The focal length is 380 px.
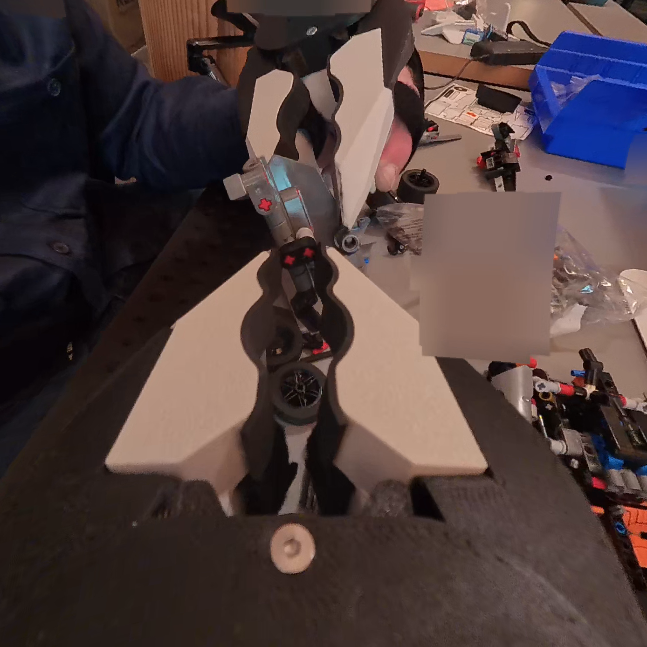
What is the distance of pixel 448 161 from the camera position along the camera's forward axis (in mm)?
496

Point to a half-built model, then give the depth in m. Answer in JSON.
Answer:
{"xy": [624, 447], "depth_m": 0.215}

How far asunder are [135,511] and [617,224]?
56.1 cm

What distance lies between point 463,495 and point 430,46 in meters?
0.84

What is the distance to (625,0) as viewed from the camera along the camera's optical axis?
1295 mm

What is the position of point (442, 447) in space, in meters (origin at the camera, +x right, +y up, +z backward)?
(0.020, -0.021, -0.071)

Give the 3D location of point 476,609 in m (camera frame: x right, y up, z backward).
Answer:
(0.018, -0.033, -0.049)

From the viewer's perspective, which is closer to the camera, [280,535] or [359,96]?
[280,535]

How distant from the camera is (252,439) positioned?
0.07 metres

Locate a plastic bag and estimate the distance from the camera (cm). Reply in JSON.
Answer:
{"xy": [595, 292], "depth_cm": 31.2}

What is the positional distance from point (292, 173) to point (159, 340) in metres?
0.09

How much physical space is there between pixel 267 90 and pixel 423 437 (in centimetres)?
18.9

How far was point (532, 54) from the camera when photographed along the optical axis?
0.65 metres

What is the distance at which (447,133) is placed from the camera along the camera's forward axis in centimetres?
54.7

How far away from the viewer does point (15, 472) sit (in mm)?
204

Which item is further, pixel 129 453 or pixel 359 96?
pixel 359 96

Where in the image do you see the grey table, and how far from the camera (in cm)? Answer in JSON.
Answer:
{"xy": [624, 219], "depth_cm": 46.2}

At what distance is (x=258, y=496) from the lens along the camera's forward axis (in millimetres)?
231

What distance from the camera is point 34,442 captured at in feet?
0.71
